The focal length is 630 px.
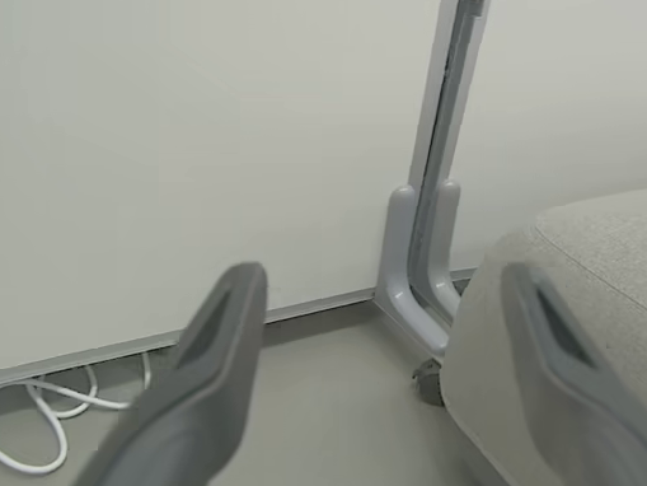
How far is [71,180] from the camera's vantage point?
2.123 ft

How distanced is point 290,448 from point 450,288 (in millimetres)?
342

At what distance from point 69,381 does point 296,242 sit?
326mm

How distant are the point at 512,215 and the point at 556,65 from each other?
24.5cm

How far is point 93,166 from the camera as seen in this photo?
65.1 centimetres

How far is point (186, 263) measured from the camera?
75.4 centimetres

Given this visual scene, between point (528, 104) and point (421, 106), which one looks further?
point (528, 104)

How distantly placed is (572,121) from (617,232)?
1.522 ft

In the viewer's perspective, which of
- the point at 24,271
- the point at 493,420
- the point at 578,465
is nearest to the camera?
the point at 578,465

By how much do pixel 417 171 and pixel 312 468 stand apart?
40.5 cm

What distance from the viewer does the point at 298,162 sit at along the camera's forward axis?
2.467 feet

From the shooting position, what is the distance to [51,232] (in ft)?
2.179

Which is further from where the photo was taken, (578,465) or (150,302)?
(150,302)

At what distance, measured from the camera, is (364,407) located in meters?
0.814

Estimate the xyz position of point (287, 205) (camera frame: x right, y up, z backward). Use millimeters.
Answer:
(-40, 46, -777)

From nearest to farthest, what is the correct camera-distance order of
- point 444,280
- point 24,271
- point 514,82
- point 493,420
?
point 493,420
point 24,271
point 514,82
point 444,280

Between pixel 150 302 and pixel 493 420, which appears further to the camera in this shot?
pixel 150 302

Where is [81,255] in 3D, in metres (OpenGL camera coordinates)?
(-0.251, -0.013, -0.691)

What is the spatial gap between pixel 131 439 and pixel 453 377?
59.9 centimetres

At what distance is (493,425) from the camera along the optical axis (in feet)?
1.891

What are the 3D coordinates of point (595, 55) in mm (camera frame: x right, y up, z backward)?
(407, 281, -880)

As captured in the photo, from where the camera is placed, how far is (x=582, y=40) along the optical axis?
0.853m

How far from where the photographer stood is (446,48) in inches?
30.31
